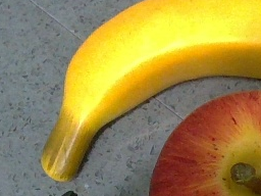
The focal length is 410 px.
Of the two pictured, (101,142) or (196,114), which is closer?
(196,114)

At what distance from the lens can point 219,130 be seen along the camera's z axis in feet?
0.375

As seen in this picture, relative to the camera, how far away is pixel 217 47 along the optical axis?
0.169 meters

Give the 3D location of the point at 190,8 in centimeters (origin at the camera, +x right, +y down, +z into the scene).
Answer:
(2.6, -3.8, 17.5)

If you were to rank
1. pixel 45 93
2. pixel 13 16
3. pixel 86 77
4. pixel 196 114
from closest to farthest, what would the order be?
pixel 196 114 → pixel 86 77 → pixel 45 93 → pixel 13 16

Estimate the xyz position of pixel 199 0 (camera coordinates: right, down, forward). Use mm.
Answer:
(30, -42, 175)

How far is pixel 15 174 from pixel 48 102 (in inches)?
1.52

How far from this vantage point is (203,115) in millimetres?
119

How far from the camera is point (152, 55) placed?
0.579 feet

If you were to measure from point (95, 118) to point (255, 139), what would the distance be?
0.087 meters

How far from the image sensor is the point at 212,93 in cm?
19.2

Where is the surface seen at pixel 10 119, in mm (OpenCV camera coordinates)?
(-58, 11, 215)

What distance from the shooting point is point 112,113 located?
0.605ft

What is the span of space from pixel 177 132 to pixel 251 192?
2.8cm

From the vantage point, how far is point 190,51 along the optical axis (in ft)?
0.568

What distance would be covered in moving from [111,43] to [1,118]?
0.074 metres

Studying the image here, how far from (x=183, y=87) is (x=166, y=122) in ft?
0.066

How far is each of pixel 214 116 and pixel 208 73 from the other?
7.1 cm

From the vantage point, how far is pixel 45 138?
20.4 cm

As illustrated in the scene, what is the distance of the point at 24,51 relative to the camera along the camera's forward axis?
9.43 inches

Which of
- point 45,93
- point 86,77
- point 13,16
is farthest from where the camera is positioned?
point 13,16

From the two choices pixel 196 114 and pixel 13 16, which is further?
pixel 13 16
